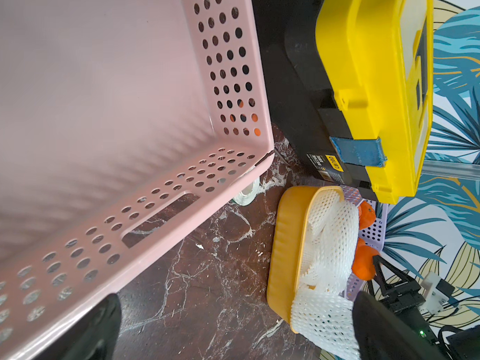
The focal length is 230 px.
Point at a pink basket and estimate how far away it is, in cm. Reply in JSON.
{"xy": [84, 86], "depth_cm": 18.9}
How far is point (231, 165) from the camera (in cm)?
23.1
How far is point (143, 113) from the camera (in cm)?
22.5
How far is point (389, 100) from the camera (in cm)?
22.3
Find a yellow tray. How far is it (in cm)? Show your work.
Pixel: (298, 198)
Edges: (267, 301), (317, 187)
Size in the image = √((317 - 267)² + (301 - 187)²) = 124 px
Actual size ≈ 21.4 cm
Distance from the camera = focal length · actual size / size in the image = 230 · 21.4 / 124 = 39.7 cm
